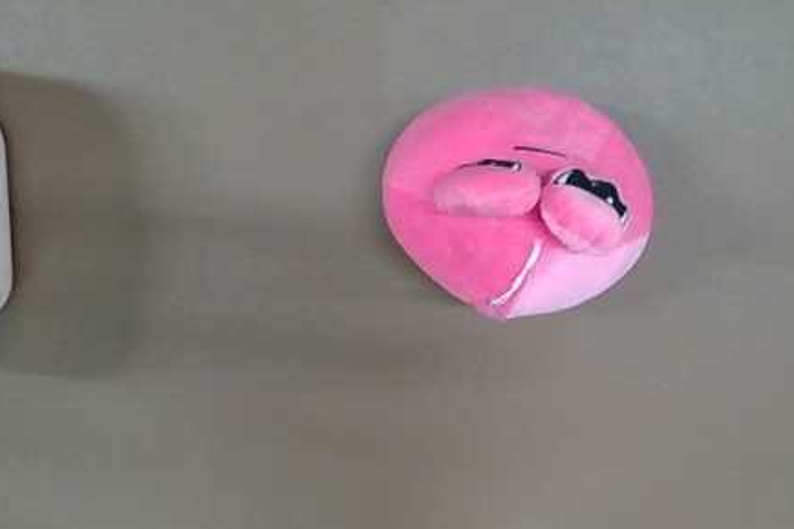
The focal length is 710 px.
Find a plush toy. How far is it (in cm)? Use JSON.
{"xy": [518, 198], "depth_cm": 39.6}
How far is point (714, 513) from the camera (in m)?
0.642
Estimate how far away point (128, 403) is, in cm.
64.7
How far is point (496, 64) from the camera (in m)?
0.545
